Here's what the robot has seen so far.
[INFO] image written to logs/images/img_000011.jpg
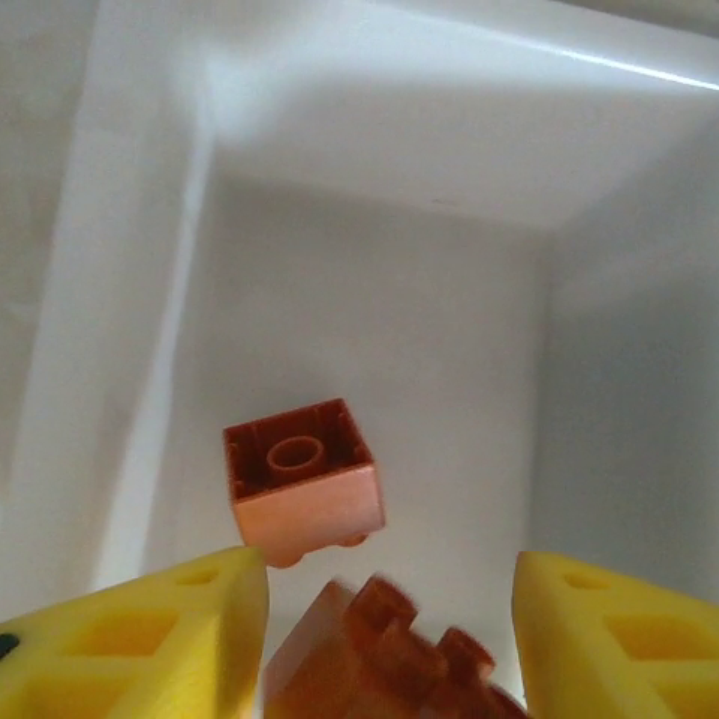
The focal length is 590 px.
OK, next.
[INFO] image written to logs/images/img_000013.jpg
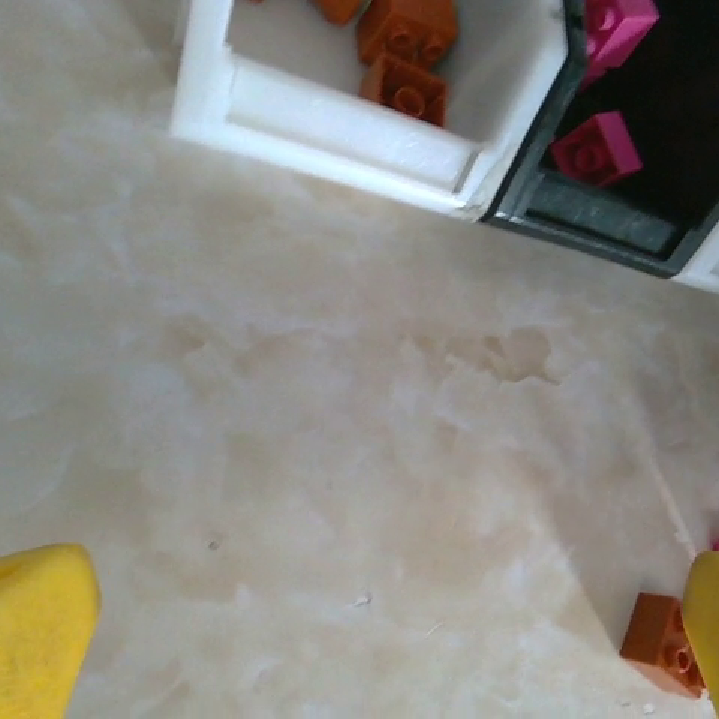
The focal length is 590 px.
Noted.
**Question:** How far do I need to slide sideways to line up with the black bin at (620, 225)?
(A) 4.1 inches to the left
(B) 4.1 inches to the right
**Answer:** B

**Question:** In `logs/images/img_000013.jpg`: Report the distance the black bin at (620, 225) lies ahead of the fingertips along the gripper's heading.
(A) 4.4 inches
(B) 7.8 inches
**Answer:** B

